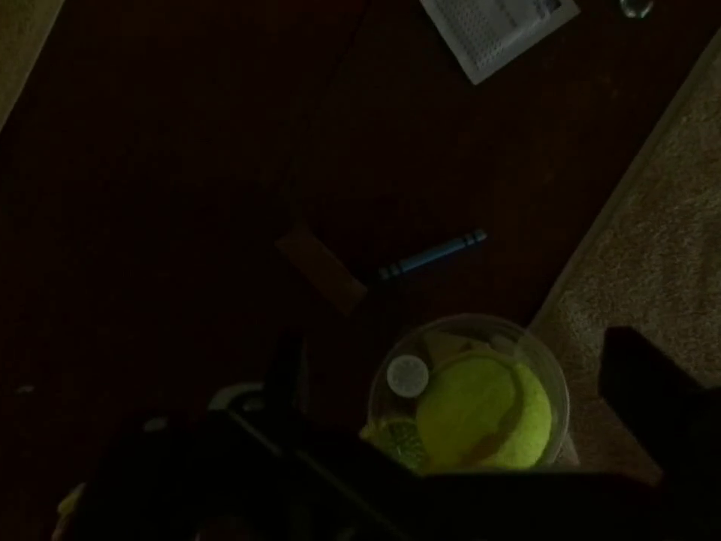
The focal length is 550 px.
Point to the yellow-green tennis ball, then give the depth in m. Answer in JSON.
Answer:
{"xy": [481, 412], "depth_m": 0.242}

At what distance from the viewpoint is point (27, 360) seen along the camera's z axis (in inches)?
14.15

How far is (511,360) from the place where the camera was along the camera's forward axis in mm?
255

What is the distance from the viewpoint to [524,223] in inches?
14.18

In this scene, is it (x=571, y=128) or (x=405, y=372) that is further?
(x=571, y=128)

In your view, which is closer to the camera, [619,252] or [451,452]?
[451,452]

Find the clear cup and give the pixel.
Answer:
(562, 409)

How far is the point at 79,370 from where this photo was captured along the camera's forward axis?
36.3 centimetres

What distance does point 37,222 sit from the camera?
0.349 metres

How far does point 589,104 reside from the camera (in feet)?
1.161

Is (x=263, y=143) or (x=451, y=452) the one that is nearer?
(x=451, y=452)

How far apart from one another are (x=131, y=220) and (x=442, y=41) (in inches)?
8.96

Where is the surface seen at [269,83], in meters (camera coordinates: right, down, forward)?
(-0.057, -0.118, 0.346)

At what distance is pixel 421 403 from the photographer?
256 millimetres

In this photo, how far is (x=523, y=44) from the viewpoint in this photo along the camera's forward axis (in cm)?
34.7

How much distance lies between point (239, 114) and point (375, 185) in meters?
0.096

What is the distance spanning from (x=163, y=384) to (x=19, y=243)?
12.8 centimetres

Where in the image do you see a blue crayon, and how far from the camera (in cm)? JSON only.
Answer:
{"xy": [432, 256], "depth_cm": 35.7}

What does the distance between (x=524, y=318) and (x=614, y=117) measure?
141 mm

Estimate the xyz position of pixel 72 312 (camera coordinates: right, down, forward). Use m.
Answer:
(-0.188, 0.028, 0.357)
